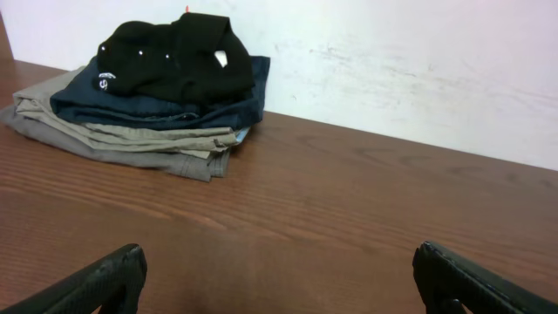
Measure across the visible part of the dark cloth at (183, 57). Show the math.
Actual span ≈ 21.9 cm
Opposite edges: (98, 51), (249, 62)
Span in pixels = √((249 - 98)² + (62 - 51)²) = 151 px
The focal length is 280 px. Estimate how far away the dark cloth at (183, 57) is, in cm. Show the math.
Depth = focal length × actual span / span in pixels = 280 × 21.9 / 151 = 40.6 cm
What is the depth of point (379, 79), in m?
0.559
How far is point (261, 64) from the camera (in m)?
0.529
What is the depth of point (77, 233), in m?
0.271
